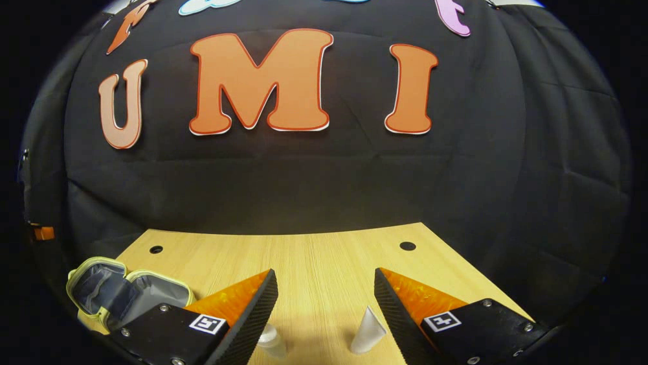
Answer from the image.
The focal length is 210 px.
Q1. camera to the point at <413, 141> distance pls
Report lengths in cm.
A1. 55.5cm

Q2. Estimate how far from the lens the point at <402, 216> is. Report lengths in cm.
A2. 67.9cm

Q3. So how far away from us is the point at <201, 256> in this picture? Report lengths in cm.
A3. 50.8cm

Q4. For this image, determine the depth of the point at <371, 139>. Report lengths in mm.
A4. 534mm

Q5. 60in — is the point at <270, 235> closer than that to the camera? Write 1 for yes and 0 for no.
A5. 1

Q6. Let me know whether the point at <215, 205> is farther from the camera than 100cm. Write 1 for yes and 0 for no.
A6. 0

